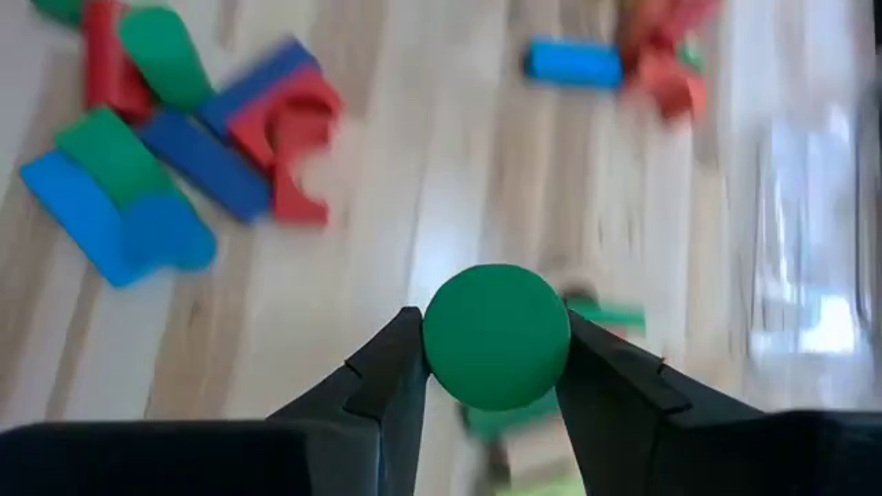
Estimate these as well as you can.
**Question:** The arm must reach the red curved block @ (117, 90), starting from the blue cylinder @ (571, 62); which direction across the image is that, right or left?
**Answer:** Left

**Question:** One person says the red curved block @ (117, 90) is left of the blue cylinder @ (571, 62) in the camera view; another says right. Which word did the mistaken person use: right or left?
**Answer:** Right

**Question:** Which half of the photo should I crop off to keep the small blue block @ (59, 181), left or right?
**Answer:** Right

